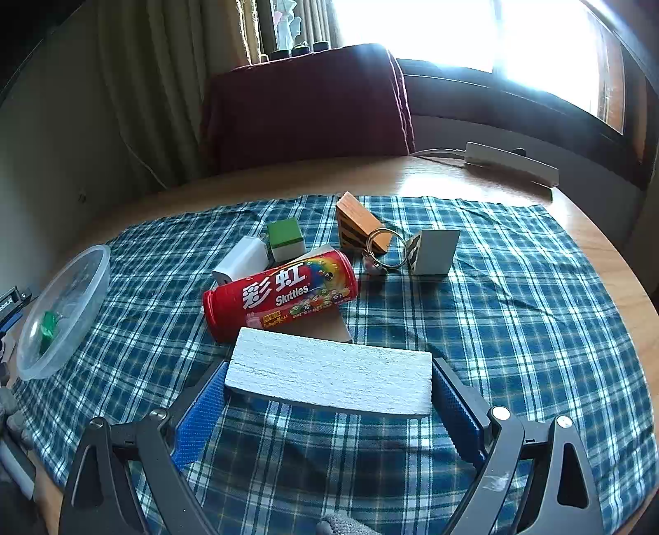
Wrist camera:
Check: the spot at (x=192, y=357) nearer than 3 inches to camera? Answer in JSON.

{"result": false}

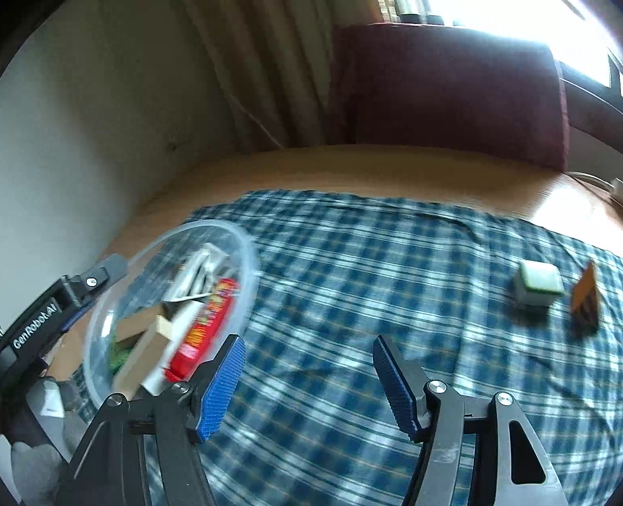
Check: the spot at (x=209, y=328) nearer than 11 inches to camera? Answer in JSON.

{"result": true}

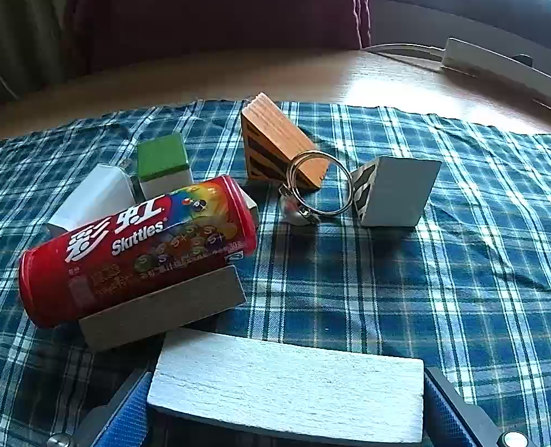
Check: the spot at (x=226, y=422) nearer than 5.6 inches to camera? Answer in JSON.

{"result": true}

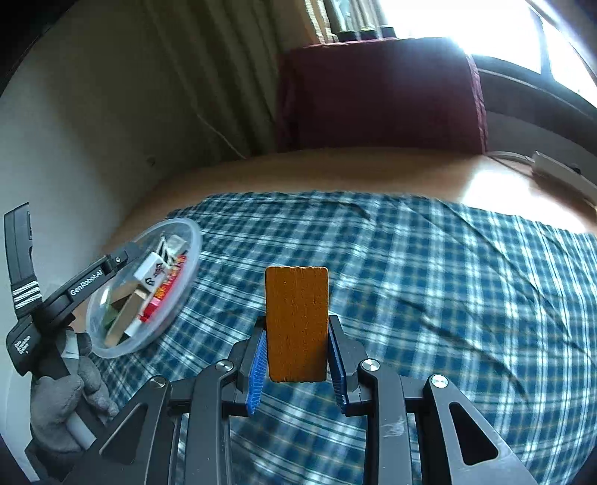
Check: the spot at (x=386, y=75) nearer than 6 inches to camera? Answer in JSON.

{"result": false}

